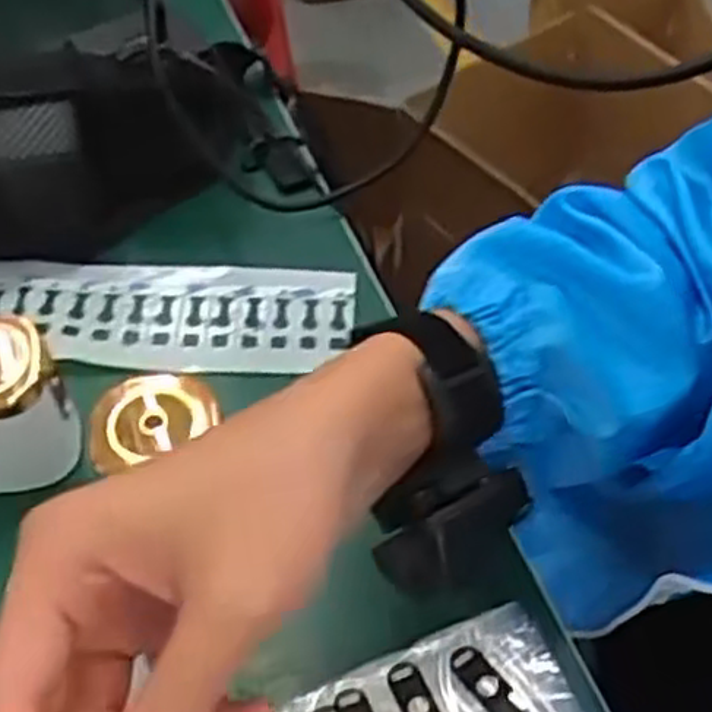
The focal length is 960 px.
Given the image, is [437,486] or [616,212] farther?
[616,212]

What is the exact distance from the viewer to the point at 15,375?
1.463 ft

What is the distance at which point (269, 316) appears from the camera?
1.802ft

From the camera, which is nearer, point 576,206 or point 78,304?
point 576,206

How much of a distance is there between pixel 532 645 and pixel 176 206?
1.163 ft

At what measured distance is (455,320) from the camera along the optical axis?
351mm

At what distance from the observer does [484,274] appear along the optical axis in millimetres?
361

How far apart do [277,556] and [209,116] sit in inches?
15.03

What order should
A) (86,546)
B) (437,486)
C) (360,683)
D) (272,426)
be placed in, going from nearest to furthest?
(86,546) → (272,426) → (437,486) → (360,683)

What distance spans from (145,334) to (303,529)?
0.282 meters

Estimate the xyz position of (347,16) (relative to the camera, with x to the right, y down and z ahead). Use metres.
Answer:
(-0.018, -0.734, 2.135)

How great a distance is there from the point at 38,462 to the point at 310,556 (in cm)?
24.5

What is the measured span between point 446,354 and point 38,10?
1.548 feet

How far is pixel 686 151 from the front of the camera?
446mm

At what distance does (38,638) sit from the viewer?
26.0 cm

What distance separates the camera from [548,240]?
1.238 ft

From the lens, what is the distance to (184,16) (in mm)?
892

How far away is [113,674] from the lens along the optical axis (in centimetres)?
29.5

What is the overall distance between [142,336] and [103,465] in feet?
0.462

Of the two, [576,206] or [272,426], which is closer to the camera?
[272,426]

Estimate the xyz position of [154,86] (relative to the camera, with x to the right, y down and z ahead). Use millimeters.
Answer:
(-113, -151, 555)

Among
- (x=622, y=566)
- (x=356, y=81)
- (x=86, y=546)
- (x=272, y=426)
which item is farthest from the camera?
(x=356, y=81)

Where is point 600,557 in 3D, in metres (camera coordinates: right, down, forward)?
(0.134, 0.110, 0.514)
